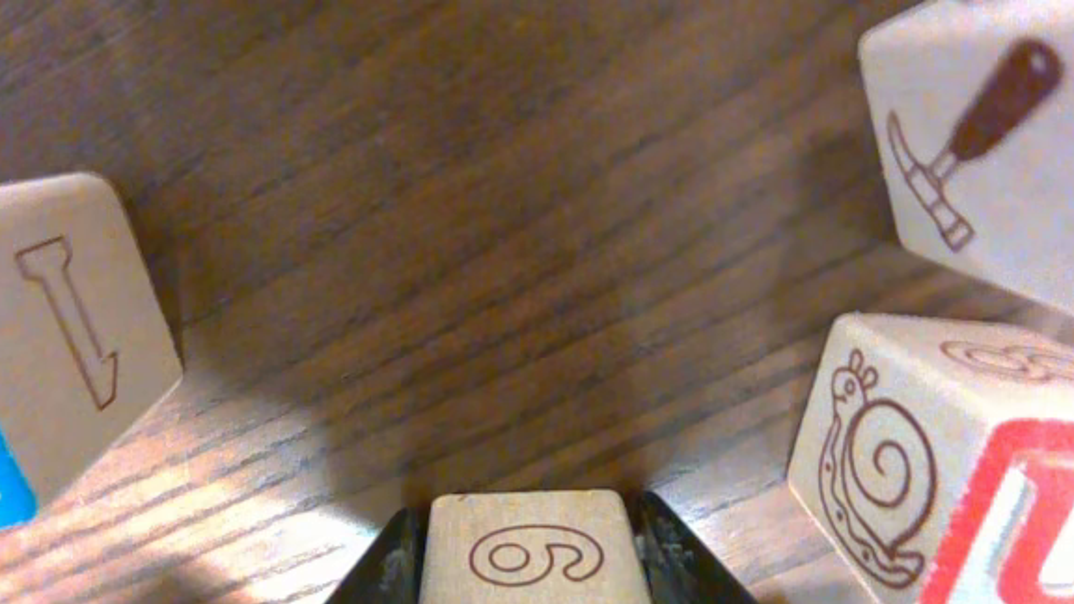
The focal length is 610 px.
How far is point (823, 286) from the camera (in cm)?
8.5
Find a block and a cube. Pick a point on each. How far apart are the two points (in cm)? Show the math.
Block: pixel (534, 588), depth ~ 7.7 cm
Cube: pixel (953, 465), depth ~ 6.3 cm
Difference across the image ~ 4.7 cm
Depth difference = 7.7 - 6.3 = 1.4 cm
Total distance = sqrt(difference across the image**2 + depth difference**2) = sqrt(4.7**2 + 1.4**2) = 4.9 cm
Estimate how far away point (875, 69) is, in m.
0.071
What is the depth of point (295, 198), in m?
0.077
